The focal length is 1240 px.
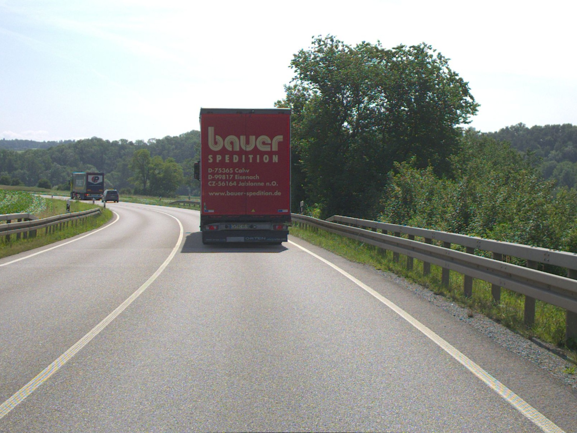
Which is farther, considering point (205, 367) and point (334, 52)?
point (334, 52)

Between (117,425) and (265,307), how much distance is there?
7.95 metres

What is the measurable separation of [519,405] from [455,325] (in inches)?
208

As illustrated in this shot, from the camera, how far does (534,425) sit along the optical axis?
7.96 metres

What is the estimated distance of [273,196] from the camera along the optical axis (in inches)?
1341

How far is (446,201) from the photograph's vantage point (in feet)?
142

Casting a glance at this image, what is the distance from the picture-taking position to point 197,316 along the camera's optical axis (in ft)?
48.6

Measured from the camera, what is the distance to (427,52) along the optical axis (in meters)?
58.8

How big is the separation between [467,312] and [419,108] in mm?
43819

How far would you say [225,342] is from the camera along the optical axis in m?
12.2

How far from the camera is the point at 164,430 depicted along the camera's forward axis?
25.4 feet

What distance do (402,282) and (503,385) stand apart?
1070 cm

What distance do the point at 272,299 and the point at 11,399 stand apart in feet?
27.9

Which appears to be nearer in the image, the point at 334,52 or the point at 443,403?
the point at 443,403

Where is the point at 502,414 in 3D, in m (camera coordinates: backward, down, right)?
(-8.34, 1.33, 1.45)

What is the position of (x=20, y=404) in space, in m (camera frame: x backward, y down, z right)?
(-8.72, 1.31, -1.89)

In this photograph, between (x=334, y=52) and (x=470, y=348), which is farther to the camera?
(x=334, y=52)

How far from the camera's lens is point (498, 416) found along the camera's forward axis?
8244mm

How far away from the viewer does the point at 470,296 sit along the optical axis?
1818cm

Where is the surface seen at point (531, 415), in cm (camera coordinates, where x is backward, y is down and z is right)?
(-828, 132, 163)

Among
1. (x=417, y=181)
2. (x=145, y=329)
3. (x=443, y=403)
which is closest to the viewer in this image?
(x=443, y=403)

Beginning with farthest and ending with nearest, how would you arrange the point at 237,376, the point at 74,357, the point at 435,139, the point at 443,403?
1. the point at 435,139
2. the point at 74,357
3. the point at 237,376
4. the point at 443,403

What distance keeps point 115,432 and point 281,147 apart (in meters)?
26.5
